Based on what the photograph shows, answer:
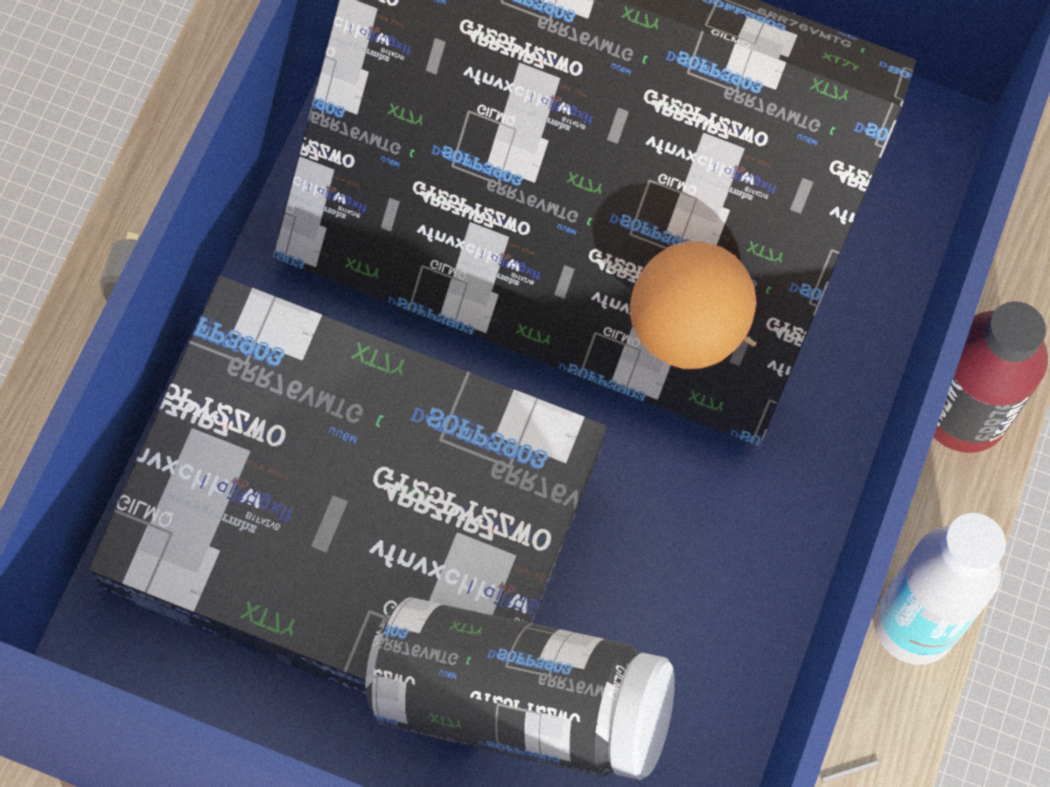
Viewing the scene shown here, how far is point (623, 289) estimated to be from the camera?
1.376m

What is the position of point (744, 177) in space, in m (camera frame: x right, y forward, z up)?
(0.113, 1.321, 0.111)

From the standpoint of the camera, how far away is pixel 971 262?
1307 mm

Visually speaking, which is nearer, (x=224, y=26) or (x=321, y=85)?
(x=321, y=85)

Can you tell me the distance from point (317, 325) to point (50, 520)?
17.7 centimetres

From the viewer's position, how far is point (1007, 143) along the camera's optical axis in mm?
1366

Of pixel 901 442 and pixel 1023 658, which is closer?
pixel 901 442

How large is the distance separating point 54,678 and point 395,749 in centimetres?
23.5

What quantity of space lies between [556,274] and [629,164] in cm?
8.1

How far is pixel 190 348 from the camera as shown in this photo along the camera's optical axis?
1.336 metres

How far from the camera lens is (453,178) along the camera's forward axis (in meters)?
1.367

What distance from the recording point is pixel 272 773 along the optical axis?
3.811 ft

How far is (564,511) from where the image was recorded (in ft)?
4.336

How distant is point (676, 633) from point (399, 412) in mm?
198

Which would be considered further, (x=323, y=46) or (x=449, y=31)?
(x=323, y=46)

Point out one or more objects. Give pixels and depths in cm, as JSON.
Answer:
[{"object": "box", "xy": [337, 488], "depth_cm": 132.0}]

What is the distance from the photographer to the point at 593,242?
1365 mm

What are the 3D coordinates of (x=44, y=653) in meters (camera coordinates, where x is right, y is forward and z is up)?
(-0.252, 1.346, -0.137)
